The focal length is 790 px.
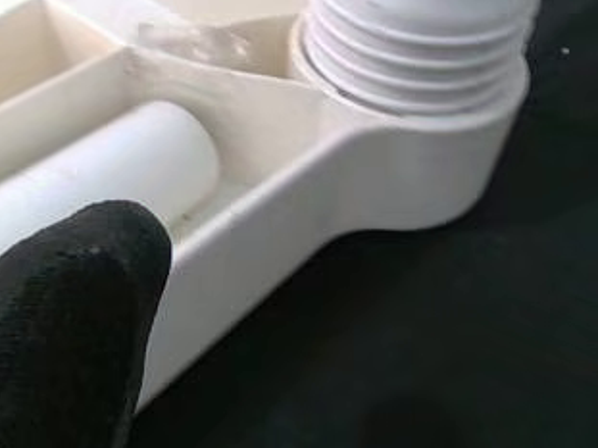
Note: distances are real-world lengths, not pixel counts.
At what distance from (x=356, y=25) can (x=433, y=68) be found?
0.020m

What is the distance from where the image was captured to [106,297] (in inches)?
3.25

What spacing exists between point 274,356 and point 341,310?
2.0 centimetres

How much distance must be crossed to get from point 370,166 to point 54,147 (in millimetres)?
74

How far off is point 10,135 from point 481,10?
108 millimetres

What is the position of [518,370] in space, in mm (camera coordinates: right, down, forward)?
(50, 33, 179)

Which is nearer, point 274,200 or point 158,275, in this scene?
point 158,275

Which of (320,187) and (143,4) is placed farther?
(143,4)

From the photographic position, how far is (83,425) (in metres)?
0.076

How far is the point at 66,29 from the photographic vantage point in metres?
0.204

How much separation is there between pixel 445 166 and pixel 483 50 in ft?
0.106

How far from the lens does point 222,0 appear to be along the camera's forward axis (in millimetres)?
238

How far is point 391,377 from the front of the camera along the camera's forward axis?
174mm

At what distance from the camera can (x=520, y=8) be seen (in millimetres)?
171

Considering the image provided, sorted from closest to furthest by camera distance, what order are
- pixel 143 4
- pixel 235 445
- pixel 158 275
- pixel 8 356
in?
pixel 8 356, pixel 158 275, pixel 235 445, pixel 143 4

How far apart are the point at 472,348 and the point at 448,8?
0.254ft

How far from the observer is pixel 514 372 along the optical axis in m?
0.178

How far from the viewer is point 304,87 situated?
0.613 feet

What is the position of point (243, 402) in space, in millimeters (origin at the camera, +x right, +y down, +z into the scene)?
(-11, 37, 168)

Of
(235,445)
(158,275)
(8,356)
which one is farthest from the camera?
(235,445)

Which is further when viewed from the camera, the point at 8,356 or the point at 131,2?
the point at 131,2

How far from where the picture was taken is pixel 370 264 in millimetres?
194

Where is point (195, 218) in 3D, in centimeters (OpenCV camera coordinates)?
(-2.5, -0.2, 19.2)
